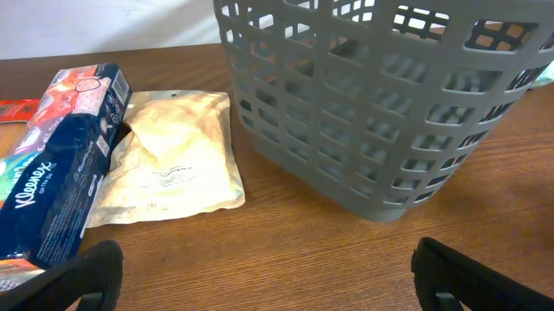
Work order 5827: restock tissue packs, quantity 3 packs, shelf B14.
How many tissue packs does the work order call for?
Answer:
The work order calls for 3 packs.
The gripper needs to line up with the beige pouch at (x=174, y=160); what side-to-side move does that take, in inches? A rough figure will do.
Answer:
For the beige pouch at (x=174, y=160): 4 in left.
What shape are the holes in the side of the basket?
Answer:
Rounded rectangles
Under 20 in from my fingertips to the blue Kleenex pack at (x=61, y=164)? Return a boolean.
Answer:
True
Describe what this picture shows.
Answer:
A gray plastic basket with holes, a Kleenex package and a pale tan pouch sit on a brown wooden surface, with dark gripper tips at the bottom edge.
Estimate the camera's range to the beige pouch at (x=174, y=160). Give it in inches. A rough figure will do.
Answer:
Estimated at 12 in.
